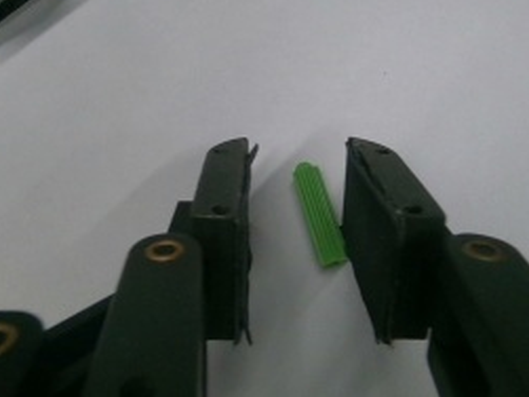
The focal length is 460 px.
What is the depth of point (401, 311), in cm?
7.2
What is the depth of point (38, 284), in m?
0.106
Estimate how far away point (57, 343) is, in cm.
6.2
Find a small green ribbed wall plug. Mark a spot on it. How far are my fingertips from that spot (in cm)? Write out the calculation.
Where the fingertips would meet: pixel (290, 182), depth ≈ 11.4 cm
Small green ribbed wall plug: pixel (321, 214), depth ≈ 11.0 cm
Forward = object depth - fingertip depth = 11.0 - 11.4 = -0.4 cm
Right of the fingertips ≈ 0.7 cm
Down from the fingertips ≈ 0.7 cm
Distance = √(forward² + right² + down²) = √((-0.4)² + 0.7² + 0.7²) = 1.1 cm
